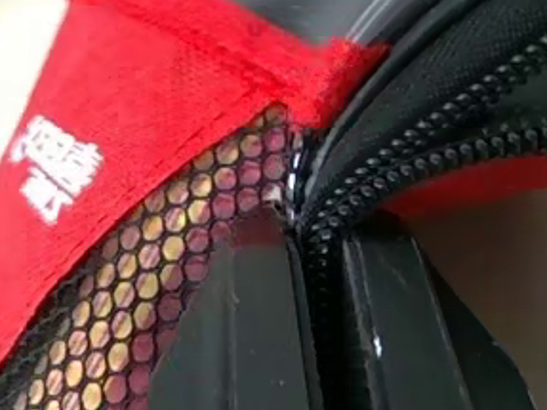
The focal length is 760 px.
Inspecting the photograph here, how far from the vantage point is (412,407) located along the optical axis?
6.5 centimetres

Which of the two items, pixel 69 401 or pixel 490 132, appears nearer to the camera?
pixel 490 132

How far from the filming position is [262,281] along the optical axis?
0.073 meters

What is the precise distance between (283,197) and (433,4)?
0.096 ft

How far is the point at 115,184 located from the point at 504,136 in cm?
6.1

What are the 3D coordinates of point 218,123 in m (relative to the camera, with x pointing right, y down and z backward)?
(-0.008, -0.012, -0.105)

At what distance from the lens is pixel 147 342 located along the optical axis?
0.101 metres

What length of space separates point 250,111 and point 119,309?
34 millimetres

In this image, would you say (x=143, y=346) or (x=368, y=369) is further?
(x=143, y=346)

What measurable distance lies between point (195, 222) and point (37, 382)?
0.126ft

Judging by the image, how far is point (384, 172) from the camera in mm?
81

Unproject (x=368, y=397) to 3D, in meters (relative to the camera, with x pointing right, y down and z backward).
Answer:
(0.008, 0.017, -0.066)

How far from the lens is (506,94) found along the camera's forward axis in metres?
0.077

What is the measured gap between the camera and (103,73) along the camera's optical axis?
12.4cm

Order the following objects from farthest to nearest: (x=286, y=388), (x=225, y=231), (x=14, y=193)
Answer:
1. (x=14, y=193)
2. (x=225, y=231)
3. (x=286, y=388)

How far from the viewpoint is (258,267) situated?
0.075m

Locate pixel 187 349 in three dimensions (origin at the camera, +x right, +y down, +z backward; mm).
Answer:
(-8, 13, -69)

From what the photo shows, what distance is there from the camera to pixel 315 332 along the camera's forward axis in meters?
0.076

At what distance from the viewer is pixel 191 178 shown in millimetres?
105

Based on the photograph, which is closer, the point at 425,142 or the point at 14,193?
the point at 425,142

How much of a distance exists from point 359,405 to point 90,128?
0.239 feet

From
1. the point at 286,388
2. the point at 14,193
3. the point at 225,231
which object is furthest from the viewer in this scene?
the point at 14,193

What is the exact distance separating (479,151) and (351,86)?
0.055 ft
